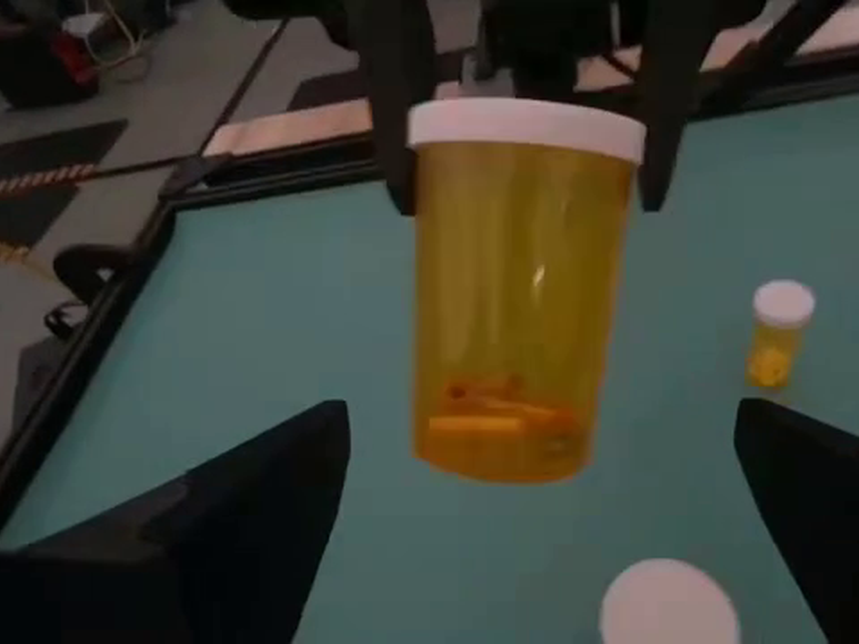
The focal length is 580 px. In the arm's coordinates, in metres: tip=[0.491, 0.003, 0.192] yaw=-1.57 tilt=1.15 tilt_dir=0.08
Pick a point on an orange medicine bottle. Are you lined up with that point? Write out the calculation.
Orange medicine bottle: pixel (519, 294)
Spot straight below the gripper: (545, 428)
Error right in the picture ≈ 0.000 m
Error up in the picture ≈ 0.010 m
Picture right, in the arm's axes = (cos(yaw), sin(yaw)) = (cos(-1.57), sin(-1.57)) = (0.001, -1.000)
Picture up, in the arm's axes = (-sin(yaw), cos(yaw)) = (1.000, 0.001)
Move = error right * picture right + error up * picture up = 0.000 * (0.001, -1.000) + 0.010 * (1.000, 0.001) = (0.010, 0.000) m
Target = tip + move = (0.491, 0.003) + (0.010, 0.000) = (0.501, 0.003) m
Length of the move = sqrt(0.010^2 + 0.000^2) = 0.010 m
Lined up (within 0.02 m)? 0.010 < 0.02, so yes
